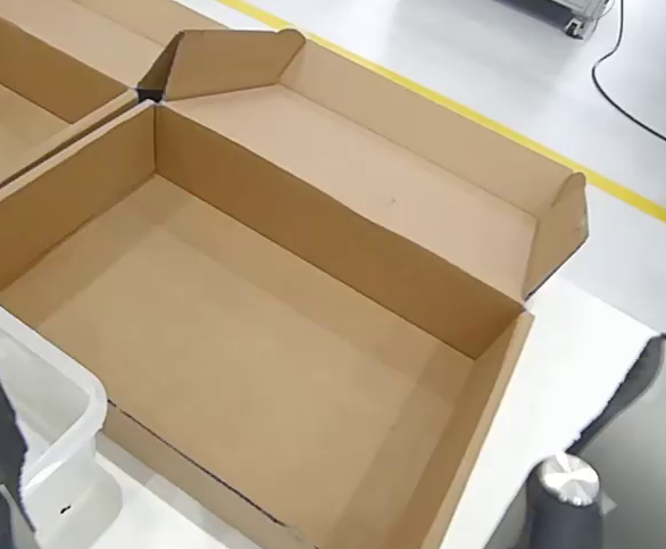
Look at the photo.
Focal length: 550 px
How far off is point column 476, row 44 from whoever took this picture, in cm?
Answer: 225 centimetres
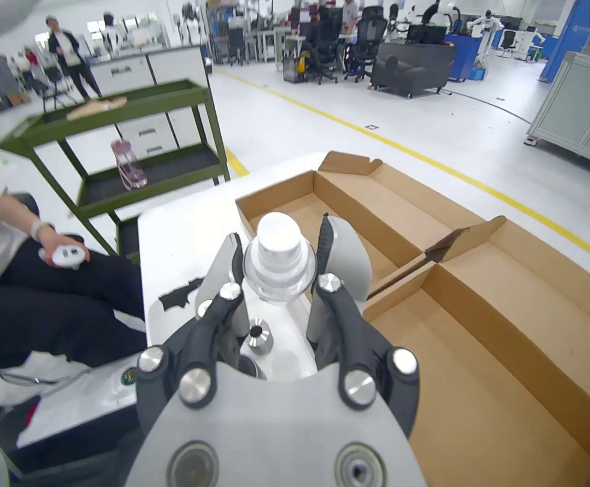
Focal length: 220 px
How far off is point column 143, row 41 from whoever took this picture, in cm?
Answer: 424 centimetres
